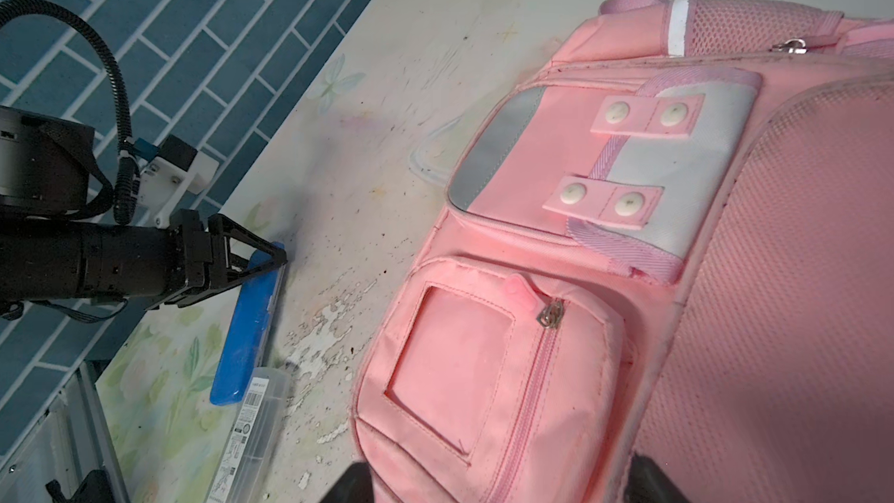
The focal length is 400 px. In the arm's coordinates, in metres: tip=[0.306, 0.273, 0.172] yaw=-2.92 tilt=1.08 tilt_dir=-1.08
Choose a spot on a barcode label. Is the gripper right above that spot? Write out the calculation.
Barcode label: at (237, 449)
Spot straight below the gripper: (575, 489)
Gap right in the picture: about -0.304 m
Gap up in the picture: about 0.033 m
Picture right, in the arm's axes = (cos(yaw), sin(yaw)) = (cos(-2.92), sin(-2.92)) = (-0.976, -0.220)
Picture up, in the arm's axes = (-sin(yaw), cos(yaw)) = (0.220, -0.976)
Move = gap right * picture right + gap up * picture up = -0.304 * (-0.976, -0.220) + 0.033 * (0.220, -0.976) = (0.304, 0.035) m
New position = tip + move = (0.306, 0.273) + (0.304, 0.035) = (0.610, 0.308) m
Length of the move = sqrt(0.304^2 + 0.035^2) = 0.306 m
Lined up (within 0.02 m)? 0.306 >= 0.02, so no
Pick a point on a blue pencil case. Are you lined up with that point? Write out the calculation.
Blue pencil case: at (247, 334)
Spot straight below the gripper: (575, 489)
Gap right in the picture: about -0.337 m
Gap up in the picture: about 0.130 m
Picture right, in the arm's axes = (cos(yaw), sin(yaw)) = (cos(-2.92), sin(-2.92)) = (-0.976, -0.220)
Picture up, in the arm's axes = (-sin(yaw), cos(yaw)) = (0.220, -0.976)
Move = gap right * picture right + gap up * picture up = -0.337 * (-0.976, -0.220) + 0.130 * (0.220, -0.976) = (0.358, -0.053) m
New position = tip + move = (0.306, 0.273) + (0.358, -0.053) = (0.664, 0.220) m
Length of the move = sqrt(0.358^2 + (-0.053)^2) = 0.362 m
Lined up (within 0.02 m)? 0.362 >= 0.02, so no
